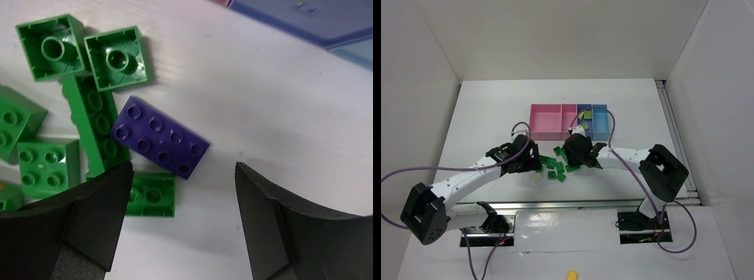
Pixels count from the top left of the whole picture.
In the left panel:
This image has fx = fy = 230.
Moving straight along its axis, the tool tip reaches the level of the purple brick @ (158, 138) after 1.5 cm.
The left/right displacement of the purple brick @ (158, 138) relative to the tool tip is 1.6 cm to the left.
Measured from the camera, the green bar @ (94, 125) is 13.8 cm away.
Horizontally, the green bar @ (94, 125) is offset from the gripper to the left.
